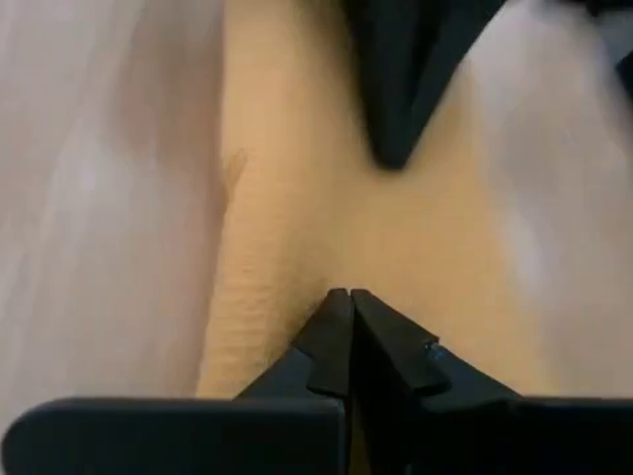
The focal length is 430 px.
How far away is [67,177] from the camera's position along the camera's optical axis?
118mm

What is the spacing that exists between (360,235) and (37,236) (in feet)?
0.299

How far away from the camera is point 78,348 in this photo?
0.329 feet

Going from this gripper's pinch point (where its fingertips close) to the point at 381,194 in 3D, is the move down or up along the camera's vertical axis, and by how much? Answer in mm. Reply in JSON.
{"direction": "up", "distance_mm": 35}

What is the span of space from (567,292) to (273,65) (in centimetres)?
15.2

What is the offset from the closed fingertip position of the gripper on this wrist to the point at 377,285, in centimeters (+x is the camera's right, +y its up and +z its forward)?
(1.1, 0.5, 2.4)

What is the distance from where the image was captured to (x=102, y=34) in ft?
0.473

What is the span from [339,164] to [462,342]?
71 mm

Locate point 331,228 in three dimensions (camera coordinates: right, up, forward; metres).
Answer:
(0.005, 0.003, 0.131)

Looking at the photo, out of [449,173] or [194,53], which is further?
[449,173]

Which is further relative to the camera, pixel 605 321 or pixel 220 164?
pixel 605 321

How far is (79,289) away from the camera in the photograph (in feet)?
0.348

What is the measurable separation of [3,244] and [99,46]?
0.076m

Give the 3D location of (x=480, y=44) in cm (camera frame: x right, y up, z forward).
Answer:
(9.8, 11.5, 25.6)

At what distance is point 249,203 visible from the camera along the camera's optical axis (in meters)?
0.120

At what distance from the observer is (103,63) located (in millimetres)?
139

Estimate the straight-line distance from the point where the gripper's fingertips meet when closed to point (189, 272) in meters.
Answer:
0.046

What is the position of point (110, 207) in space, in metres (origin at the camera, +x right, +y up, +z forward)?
(-0.058, 0.008, 0.119)

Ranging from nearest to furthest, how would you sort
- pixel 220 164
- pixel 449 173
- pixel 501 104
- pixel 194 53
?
pixel 220 164, pixel 194 53, pixel 449 173, pixel 501 104

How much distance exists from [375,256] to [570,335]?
0.314 feet

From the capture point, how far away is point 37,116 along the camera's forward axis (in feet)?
0.400

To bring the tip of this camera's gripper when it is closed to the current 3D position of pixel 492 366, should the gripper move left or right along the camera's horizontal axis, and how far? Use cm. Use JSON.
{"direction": "right", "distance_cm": 5.1}

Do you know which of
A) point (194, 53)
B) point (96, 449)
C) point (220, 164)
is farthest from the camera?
point (194, 53)

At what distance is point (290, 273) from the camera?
0.114 meters

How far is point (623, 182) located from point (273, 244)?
234mm

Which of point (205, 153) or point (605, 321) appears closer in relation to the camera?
point (205, 153)

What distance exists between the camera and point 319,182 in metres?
0.134
